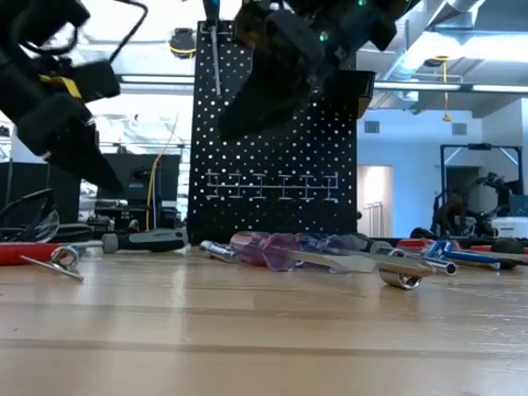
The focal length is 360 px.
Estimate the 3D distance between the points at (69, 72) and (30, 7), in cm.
6.0
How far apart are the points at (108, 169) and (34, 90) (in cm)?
9.8
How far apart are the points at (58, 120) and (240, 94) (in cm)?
15.6
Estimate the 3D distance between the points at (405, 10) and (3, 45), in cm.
41.9
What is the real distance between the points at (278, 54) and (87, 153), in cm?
21.2
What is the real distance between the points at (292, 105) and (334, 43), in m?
0.092
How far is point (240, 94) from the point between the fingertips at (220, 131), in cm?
4.6
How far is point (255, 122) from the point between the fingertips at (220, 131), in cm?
4.9
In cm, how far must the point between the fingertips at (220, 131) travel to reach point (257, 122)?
5.1
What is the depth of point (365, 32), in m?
0.374
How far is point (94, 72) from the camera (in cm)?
36.6
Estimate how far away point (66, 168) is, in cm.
34.8
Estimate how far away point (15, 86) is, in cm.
33.7
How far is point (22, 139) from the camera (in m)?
0.287
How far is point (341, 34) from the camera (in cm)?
36.1
